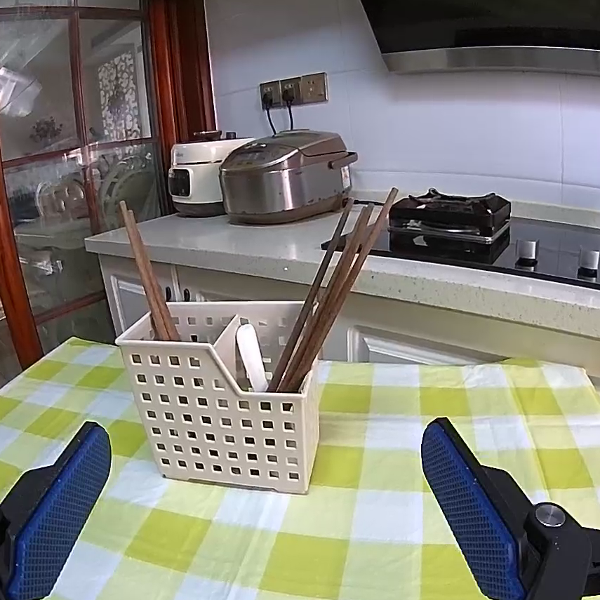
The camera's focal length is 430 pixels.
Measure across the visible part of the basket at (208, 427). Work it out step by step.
Real size ≈ 16.0 cm
Opposite edges: (217, 302), (217, 482)
Size in pixels = 482 - 302 = 180 px
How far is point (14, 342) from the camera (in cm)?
119.0
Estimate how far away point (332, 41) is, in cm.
108.6
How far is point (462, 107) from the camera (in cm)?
93.8
